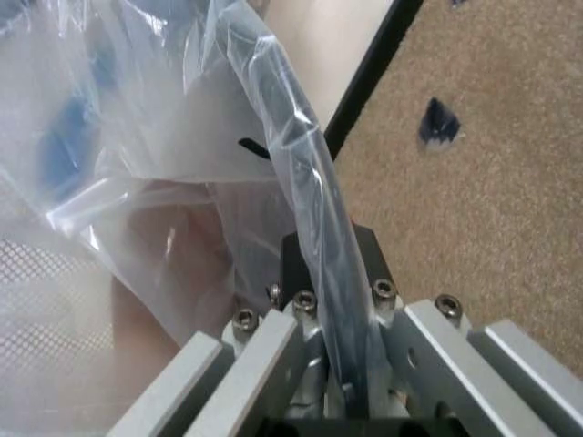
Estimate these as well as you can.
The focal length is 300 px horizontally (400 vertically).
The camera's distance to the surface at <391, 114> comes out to 0.477 meters.
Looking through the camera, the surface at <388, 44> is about 0.463 meters away.
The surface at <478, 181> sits 0.372 meters from the camera.
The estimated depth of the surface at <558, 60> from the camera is 0.317 meters.
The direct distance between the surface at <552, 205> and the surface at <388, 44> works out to 0.277 meters.
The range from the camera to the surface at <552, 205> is 0.313 meters.
